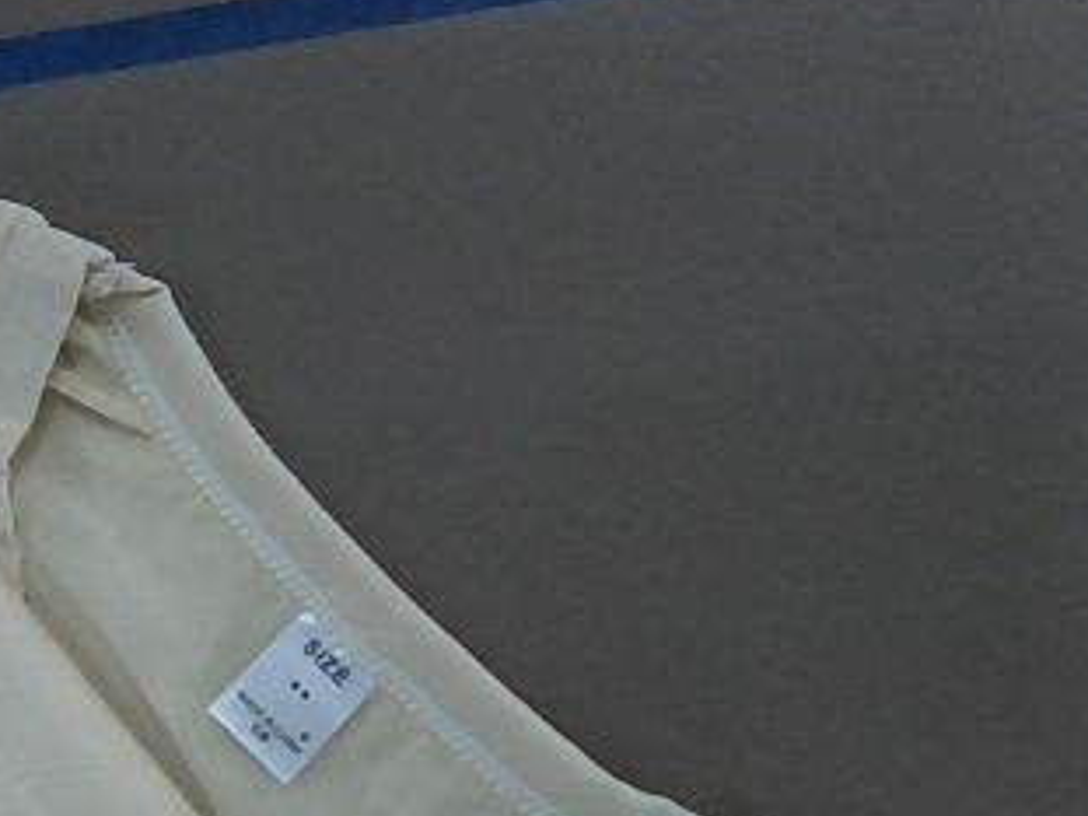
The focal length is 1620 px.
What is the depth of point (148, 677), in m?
0.308
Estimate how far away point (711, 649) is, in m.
0.297
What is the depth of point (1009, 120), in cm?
29.6
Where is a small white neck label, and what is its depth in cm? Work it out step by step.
Position in the image: (302, 684)
Endpoints: (247, 747), (342, 645)
Size in pixels = sqrt((342 - 247)^2 + (747 - 645)^2) = 139 px
Real size ≈ 2.6 cm
Depth = focal length * real size / size in pixels = 1620 * 2.6 / 139 = 30.3 cm
